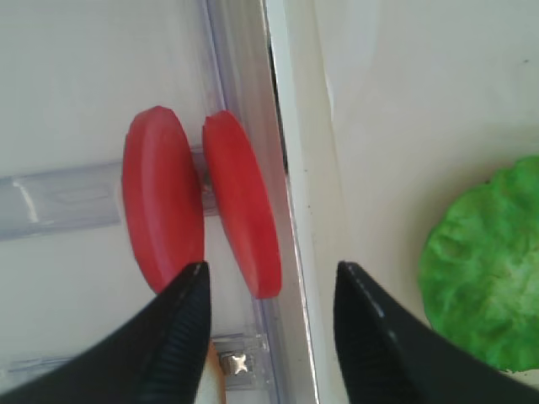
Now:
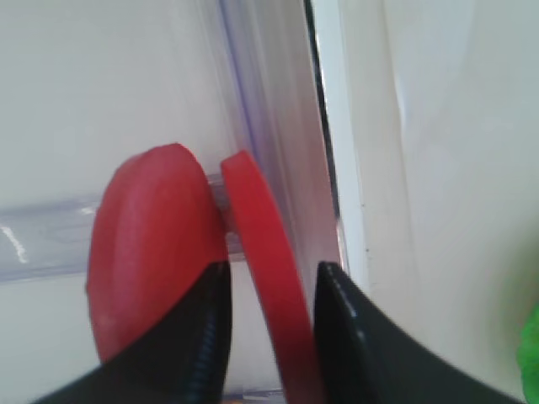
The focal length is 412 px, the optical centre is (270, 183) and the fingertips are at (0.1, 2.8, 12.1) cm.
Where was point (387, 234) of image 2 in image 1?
[323, 192]
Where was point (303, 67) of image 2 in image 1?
[262, 64]
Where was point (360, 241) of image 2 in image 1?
[303, 199]
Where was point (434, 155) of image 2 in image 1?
[355, 132]
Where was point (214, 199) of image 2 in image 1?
[193, 163]
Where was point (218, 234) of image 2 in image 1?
[196, 193]
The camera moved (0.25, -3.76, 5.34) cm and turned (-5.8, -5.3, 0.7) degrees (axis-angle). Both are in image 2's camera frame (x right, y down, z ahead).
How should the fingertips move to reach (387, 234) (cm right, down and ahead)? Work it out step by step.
Same point in image 1: (323, 192)
Lens distortion: small
Without the rotation = (323, 192) rotated by (5.8, 5.3, -0.7) degrees = (362, 149)
Parallax in y = 149 - 234 = -85 px
Pixels from centre = 149 - 183 = -34 px
Depth = (focal length × move down - pixels from centre × move ahead) / parallax = (412 × (-3.76) - (-34) × 5.34) / (-85) = (-1549.12 - (-181.56)) / (-85) = -1367.56 / (-85) = 16.1 cm
Right of the camera = (x - centre x) × depth / focal length = (387 - 270) × 16.1 / 412 = 4.6 cm
Down from the camera = (y - centre y) × depth / focal length = (234 - 183) × 16.1 / 412 = 2.0 cm
Offset = (right, down, depth) - fingertips = (4.6, 2.0, 16.1) - (0.1, 2.8, 12.1) = (4.5, -0.8, 4.0) cm
Between the fingers? no
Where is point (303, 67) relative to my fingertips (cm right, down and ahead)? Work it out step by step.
Same point in image 1: (262, 64)
Lens distortion: small
Without the rotation = (262, 64) rotated by (5.8, 5.3, -0.7) degrees = (299, 17)
Parallax in y = 17 - 67 = -50 px
Pixels from centre = 17 - 183 = -166 px
Depth = (focal length × move down - pixels from centre × move ahead) / parallax = (412 × (-3.76) - (-166) × 5.34) / (-50) = (-1549.12 - (-886.44)) / (-50) = -662.68 / (-50) = 13.3 cm
Right of the camera = (x - centre x) × depth / focal length = (303 - 270) × 13.3 / 412 = 1.1 cm
Down from the camera = (y - centre y) × depth / focal length = (67 - 183) × 13.3 / 412 = -3.7 cm
Offset = (right, down, depth) - fingertips = (1.1, -3.7, 13.3) - (0.1, 2.8, 12.1) = (1.0, -6.5, 1.2) cm
Between the fingers? no
